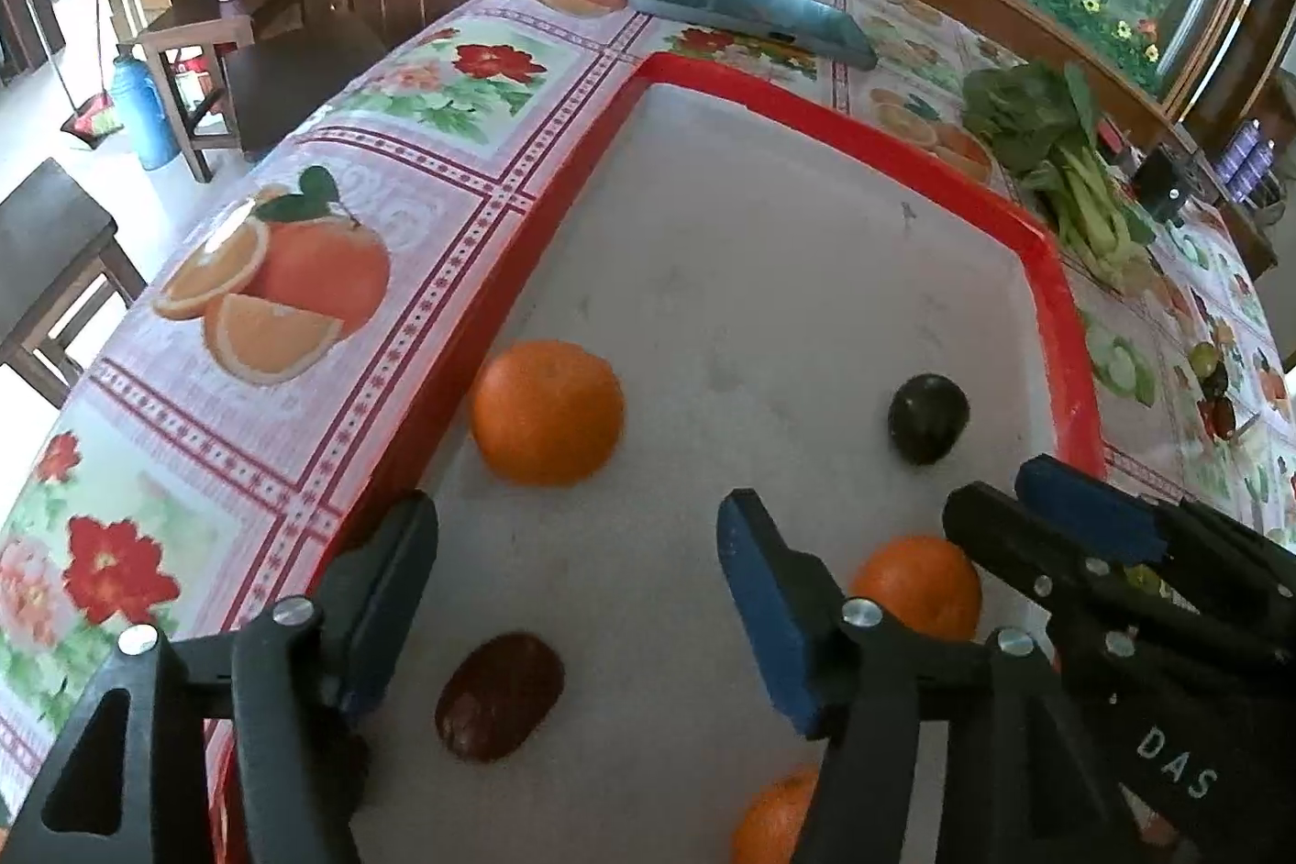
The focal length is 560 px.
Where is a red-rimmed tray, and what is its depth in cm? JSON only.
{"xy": [1034, 236], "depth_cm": 18.5}
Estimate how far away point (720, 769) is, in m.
0.104
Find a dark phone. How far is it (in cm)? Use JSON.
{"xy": [745, 11], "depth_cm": 28.8}
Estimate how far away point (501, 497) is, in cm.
13.7
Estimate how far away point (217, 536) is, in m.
0.119
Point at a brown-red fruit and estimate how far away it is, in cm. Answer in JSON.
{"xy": [499, 696], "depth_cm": 9.8}
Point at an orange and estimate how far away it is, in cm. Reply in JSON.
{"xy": [548, 412], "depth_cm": 12.1}
